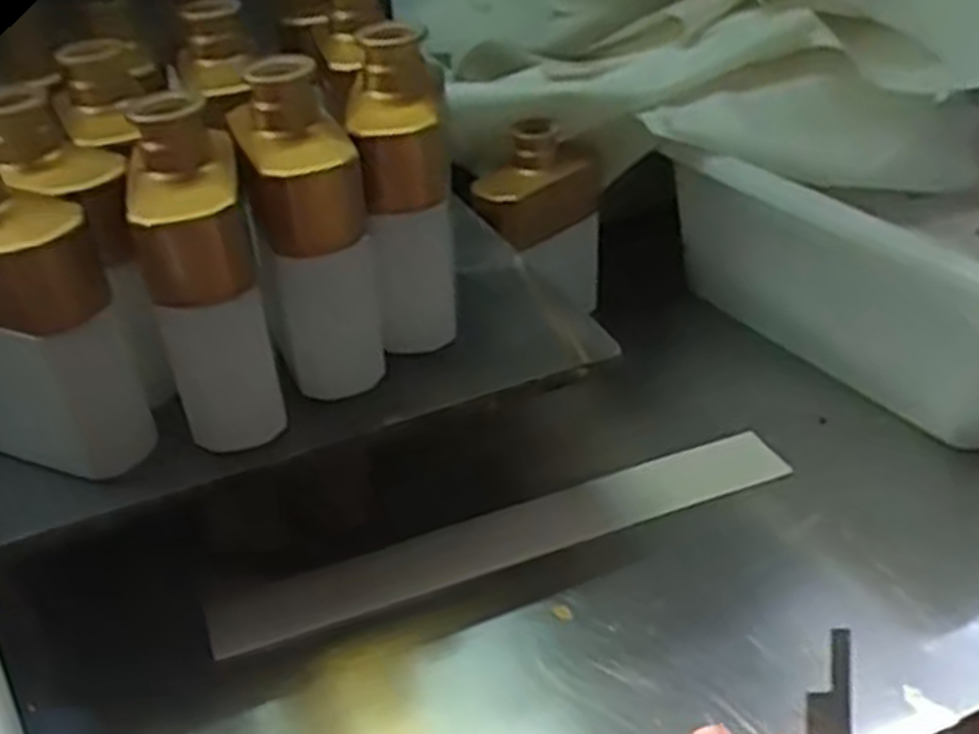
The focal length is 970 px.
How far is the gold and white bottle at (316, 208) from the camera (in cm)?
50.7
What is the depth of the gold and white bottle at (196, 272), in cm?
47.5
